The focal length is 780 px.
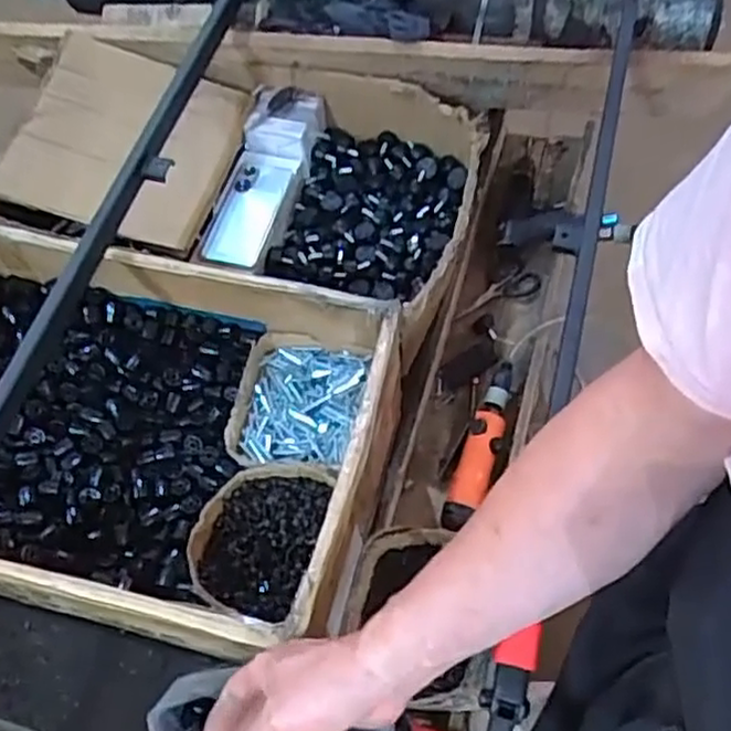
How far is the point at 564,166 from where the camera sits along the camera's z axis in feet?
3.720

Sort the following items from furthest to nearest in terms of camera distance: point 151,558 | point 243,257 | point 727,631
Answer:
1. point 243,257
2. point 151,558
3. point 727,631

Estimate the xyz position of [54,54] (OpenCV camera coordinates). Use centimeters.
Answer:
(-43.1, -43.1, 107.6)

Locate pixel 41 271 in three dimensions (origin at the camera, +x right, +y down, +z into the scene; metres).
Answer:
(-0.382, -0.111, 0.915)

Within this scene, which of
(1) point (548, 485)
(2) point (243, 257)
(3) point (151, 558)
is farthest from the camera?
(2) point (243, 257)

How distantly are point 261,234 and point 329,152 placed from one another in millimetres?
151

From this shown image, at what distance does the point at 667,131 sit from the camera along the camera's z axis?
3.378 ft

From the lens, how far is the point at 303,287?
30.88 inches

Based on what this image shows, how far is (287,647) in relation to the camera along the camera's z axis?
0.558m

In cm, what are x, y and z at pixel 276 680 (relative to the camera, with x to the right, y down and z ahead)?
(-6.0, 21.4, 52.7)

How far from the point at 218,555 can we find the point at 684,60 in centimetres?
75.5

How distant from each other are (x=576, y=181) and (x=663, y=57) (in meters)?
0.207

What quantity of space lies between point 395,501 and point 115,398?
334 mm

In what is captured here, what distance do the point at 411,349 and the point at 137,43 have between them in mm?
572

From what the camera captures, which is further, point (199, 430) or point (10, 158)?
point (10, 158)

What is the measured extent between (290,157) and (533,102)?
0.337 metres

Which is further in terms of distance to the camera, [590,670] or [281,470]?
[281,470]

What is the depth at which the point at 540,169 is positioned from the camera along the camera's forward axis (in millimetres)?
1111

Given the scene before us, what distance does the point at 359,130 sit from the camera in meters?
1.055

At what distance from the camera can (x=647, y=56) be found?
0.888 meters

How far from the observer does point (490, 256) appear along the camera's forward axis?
1030mm

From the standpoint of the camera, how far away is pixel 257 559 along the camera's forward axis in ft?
2.519

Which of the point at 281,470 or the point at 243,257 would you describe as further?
the point at 243,257
